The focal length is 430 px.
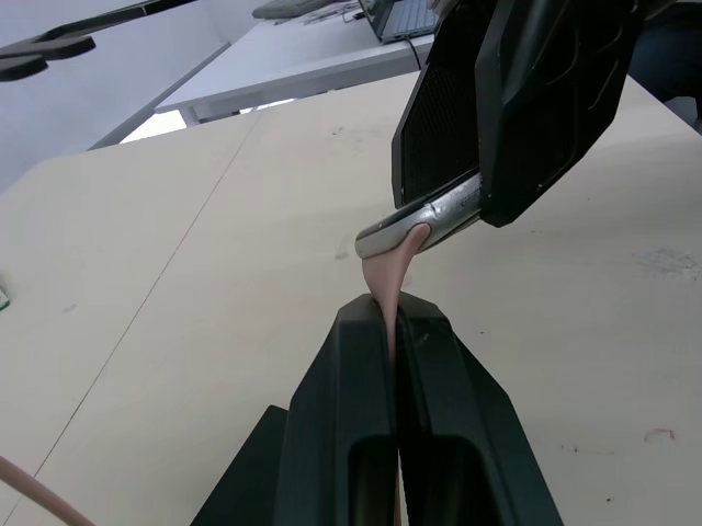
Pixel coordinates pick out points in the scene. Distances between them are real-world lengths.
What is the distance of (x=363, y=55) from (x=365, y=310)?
79.8 centimetres

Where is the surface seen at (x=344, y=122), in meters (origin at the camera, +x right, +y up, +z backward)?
(-0.005, 0.167, -0.507)

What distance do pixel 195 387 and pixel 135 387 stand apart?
4.5cm

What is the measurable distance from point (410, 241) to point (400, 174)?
0.050 meters

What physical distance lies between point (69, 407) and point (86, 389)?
1.3cm

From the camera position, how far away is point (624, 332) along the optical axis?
0.662 ft

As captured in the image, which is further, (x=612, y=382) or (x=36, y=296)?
(x=36, y=296)

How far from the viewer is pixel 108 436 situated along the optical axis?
9.33 inches

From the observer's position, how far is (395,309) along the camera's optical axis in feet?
0.270

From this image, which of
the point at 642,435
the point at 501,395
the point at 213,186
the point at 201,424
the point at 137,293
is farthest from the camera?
the point at 213,186

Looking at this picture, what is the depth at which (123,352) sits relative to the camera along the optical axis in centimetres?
29.1

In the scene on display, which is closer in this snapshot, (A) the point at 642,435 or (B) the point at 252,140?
(A) the point at 642,435

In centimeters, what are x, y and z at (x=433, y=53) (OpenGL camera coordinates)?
(2.5, 6.3, -12.8)

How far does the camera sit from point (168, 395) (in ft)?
0.815

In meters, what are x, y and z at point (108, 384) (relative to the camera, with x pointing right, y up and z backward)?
(-0.152, -0.076, -0.271)

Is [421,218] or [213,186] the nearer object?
[421,218]

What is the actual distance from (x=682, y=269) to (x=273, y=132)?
1.502 feet

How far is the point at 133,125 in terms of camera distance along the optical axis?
3.001 feet

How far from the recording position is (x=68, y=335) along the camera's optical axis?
32.4 centimetres

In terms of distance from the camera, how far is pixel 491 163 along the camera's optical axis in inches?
3.24

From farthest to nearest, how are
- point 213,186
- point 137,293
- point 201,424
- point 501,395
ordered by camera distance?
1. point 213,186
2. point 137,293
3. point 201,424
4. point 501,395

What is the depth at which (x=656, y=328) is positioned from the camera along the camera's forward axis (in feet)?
0.654

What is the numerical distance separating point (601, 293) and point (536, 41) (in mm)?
183
